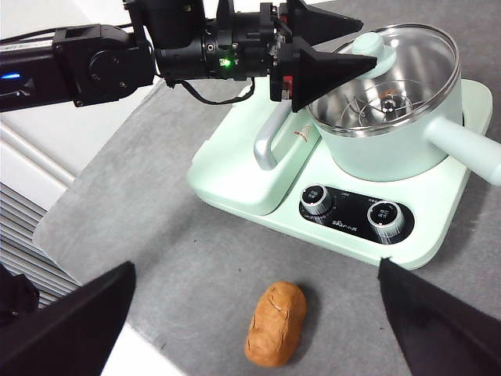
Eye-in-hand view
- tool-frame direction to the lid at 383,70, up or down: up
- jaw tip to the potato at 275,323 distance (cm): 28
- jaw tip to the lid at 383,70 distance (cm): 29
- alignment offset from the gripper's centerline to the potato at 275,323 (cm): right 2 / down 20
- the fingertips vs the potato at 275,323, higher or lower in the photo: higher
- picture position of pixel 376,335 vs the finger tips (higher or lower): lower
